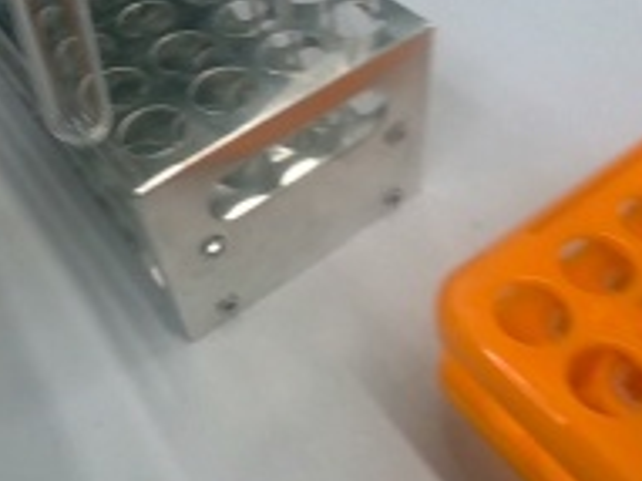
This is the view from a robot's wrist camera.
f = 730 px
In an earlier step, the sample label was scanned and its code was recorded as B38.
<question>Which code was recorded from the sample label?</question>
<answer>The code recorded from the sample label was B38.</answer>
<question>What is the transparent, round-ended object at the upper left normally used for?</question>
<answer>Holding small laboratory samples</answer>
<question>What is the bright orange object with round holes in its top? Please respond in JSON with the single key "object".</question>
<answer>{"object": "tube rack"}</answer>
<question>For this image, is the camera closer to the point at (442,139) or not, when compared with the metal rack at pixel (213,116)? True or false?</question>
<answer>false</answer>
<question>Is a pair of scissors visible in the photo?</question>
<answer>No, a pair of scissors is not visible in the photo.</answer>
